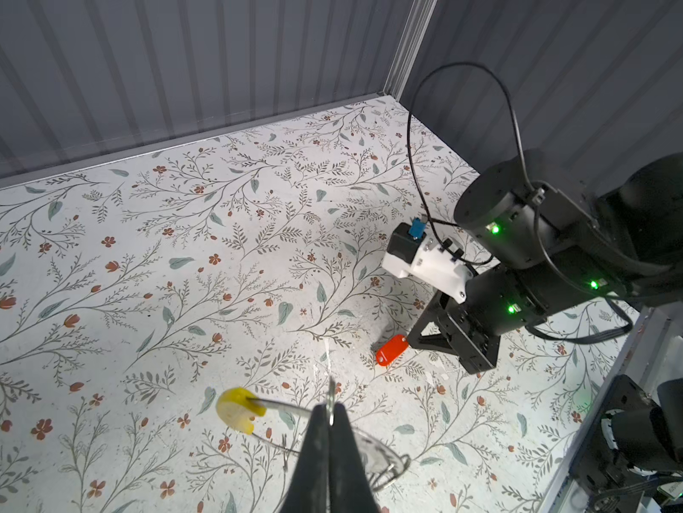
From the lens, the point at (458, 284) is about 30cm away.
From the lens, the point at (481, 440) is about 37cm away.
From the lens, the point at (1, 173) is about 41cm away.
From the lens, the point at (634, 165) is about 53cm away.
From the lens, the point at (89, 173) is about 43cm away.
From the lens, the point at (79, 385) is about 29cm away.
